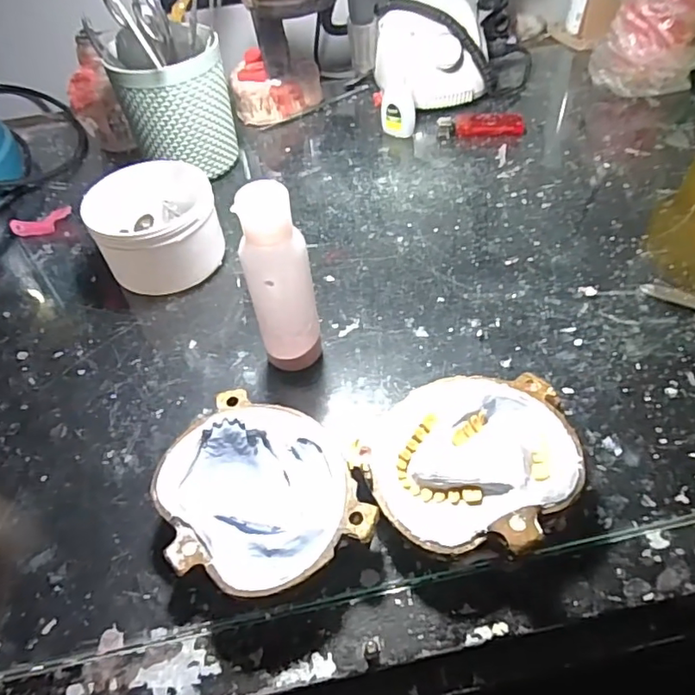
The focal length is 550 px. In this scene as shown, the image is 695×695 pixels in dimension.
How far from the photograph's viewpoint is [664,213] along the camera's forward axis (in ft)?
1.472

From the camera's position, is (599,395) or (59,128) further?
(59,128)

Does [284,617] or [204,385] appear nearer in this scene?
[284,617]

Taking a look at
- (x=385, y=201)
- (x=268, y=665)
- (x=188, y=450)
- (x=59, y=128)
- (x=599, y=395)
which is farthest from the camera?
(x=59, y=128)

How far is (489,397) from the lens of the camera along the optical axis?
0.307m

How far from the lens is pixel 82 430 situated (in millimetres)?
344

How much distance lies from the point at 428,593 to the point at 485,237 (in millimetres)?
277

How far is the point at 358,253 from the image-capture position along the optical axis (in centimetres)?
43.9

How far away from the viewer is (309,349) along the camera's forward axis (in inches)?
14.21

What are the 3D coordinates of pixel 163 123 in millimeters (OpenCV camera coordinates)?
(-154, -187, 462)

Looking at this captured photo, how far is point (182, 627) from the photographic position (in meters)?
0.270

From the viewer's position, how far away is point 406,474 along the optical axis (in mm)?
289

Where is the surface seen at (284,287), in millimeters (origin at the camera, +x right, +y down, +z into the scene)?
(-35, -33, 309)

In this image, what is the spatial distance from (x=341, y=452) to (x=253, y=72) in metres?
0.436

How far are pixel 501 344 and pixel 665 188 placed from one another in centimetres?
23.1

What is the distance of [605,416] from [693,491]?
58 millimetres

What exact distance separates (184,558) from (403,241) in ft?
0.940

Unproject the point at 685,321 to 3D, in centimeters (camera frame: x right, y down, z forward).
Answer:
(22.9, -1.8, 37.5)

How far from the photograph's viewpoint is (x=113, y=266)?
1.336 feet

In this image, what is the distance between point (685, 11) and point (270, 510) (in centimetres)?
56.7

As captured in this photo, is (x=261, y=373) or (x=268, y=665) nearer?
(x=268, y=665)

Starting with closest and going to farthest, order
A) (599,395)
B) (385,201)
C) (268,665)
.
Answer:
1. (268,665)
2. (599,395)
3. (385,201)

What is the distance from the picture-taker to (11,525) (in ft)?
1.021
